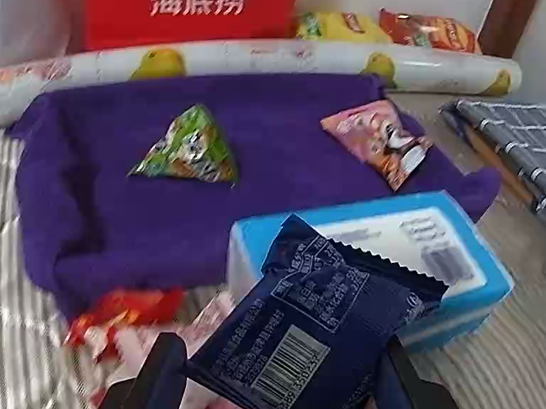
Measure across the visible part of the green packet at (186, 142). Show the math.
True size ≈ 5.3 cm
Edges: (183, 179), (189, 107)
Size in the image = √((189 - 183)² + (179 - 107)²) = 72 px
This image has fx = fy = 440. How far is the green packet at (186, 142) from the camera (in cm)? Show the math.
Depth = focal length × true size / size in the image = 440 × 5.3 / 72 = 32.4 cm
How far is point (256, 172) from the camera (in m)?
0.350
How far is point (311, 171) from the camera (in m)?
0.364
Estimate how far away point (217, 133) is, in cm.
31.0
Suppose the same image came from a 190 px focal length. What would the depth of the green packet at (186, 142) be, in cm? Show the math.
Depth = focal length × true size / size in the image = 190 × 5.3 / 72 = 14.0 cm
